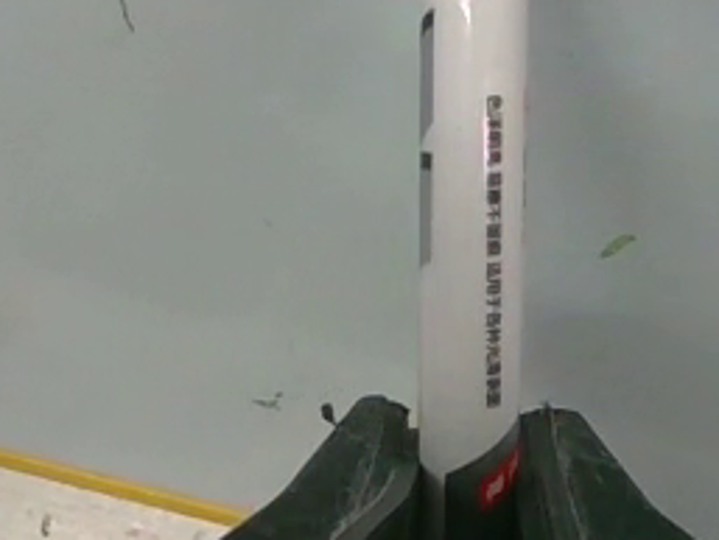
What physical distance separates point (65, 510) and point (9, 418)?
0.149ft

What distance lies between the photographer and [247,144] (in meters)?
0.17

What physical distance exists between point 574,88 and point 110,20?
6.1 cm

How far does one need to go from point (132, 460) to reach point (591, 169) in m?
0.13

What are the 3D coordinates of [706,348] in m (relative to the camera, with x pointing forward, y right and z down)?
(0.178, 0.052, 0.012)

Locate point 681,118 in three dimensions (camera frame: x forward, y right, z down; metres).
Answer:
(0.148, 0.040, -0.019)

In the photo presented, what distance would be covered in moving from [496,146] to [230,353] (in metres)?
0.11

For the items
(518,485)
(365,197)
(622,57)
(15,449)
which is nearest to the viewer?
(518,485)

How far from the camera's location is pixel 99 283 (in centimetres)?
20.7

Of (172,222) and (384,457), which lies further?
(172,222)

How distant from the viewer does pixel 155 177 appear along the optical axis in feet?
0.60

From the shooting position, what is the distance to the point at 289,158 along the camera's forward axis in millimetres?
172

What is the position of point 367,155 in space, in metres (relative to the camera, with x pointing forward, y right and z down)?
(0.167, 0.002, -0.016)

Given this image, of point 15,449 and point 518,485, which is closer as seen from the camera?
point 518,485

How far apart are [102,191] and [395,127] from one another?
2.02 inches

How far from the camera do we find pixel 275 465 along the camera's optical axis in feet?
0.77

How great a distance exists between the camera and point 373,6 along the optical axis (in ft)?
0.49

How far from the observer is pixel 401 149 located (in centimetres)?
16.5

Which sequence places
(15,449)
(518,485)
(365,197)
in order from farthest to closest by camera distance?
(15,449), (365,197), (518,485)

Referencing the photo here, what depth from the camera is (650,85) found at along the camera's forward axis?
145mm

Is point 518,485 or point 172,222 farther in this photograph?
point 172,222

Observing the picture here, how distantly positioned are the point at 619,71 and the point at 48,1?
7.4 cm

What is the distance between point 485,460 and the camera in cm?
11.7
